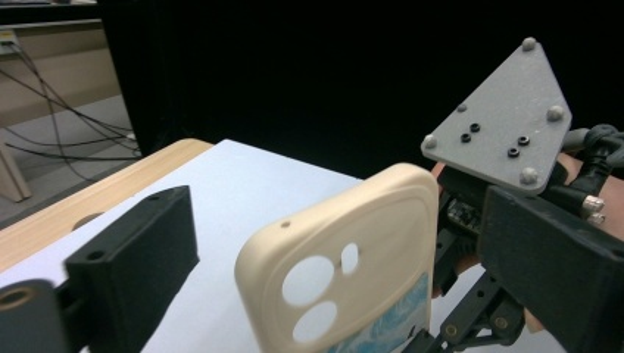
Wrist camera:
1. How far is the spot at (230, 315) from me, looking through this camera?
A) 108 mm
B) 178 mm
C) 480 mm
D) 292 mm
D
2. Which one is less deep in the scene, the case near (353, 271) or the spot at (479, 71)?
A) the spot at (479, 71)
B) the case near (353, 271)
B
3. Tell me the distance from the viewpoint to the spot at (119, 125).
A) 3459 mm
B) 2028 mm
B
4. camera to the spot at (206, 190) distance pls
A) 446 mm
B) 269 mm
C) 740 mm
A
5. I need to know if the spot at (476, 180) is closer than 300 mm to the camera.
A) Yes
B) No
A
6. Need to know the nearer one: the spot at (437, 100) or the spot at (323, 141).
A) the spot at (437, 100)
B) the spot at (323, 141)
A
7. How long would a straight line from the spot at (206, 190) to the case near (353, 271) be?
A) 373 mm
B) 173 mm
A
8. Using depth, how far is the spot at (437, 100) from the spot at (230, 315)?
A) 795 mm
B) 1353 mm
A
